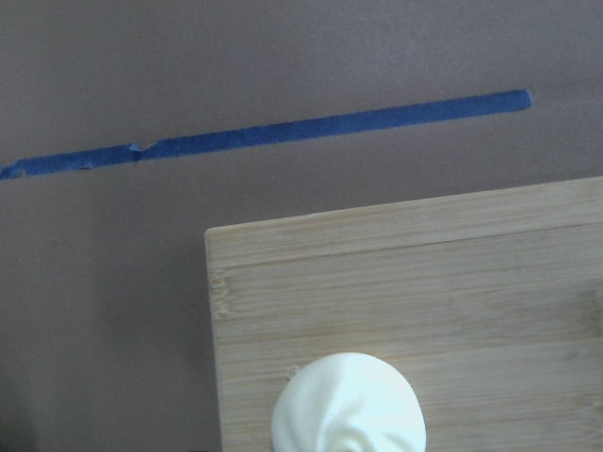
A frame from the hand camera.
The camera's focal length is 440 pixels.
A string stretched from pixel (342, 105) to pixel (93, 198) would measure 13.8 cm.
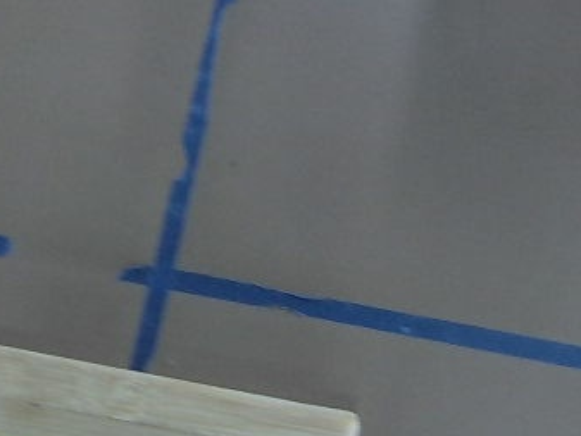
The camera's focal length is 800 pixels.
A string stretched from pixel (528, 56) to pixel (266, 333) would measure 17.5 cm.
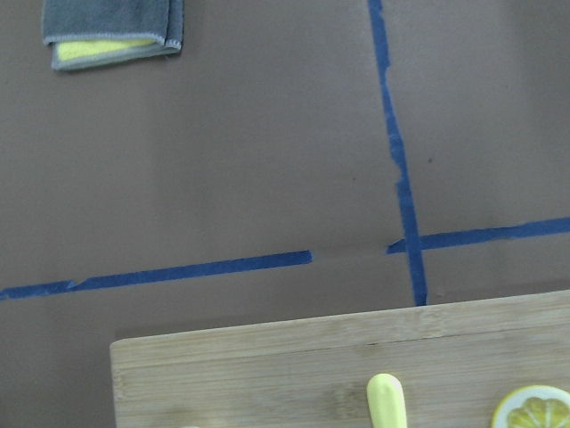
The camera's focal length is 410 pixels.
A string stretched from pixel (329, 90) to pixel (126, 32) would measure 17.1 cm.
